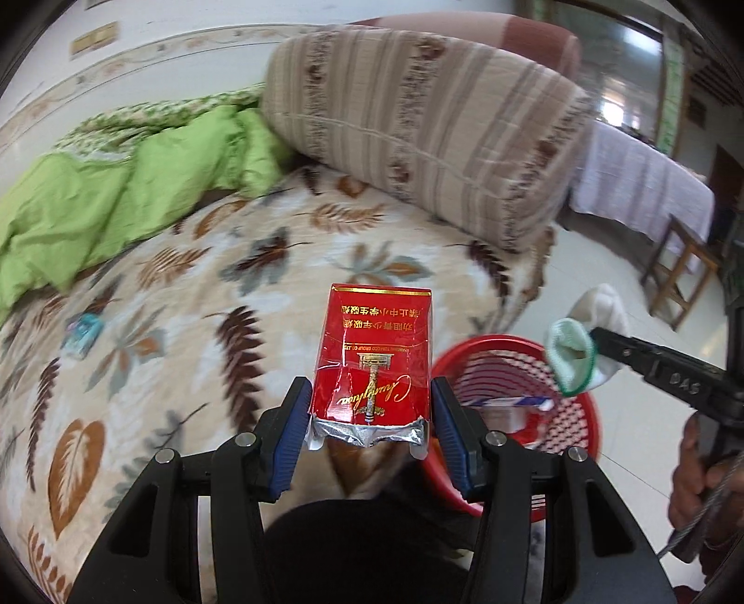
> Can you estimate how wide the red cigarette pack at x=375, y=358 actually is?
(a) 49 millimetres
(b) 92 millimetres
(a) 49 millimetres
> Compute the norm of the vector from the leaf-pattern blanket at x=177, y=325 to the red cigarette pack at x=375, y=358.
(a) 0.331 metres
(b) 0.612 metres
(a) 0.331 metres
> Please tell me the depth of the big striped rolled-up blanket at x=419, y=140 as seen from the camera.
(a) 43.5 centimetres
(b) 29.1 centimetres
(a) 43.5 centimetres
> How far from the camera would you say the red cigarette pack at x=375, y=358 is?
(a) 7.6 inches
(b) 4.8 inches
(b) 4.8 inches
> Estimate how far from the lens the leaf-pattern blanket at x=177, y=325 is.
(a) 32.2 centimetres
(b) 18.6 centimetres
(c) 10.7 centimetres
(a) 32.2 centimetres
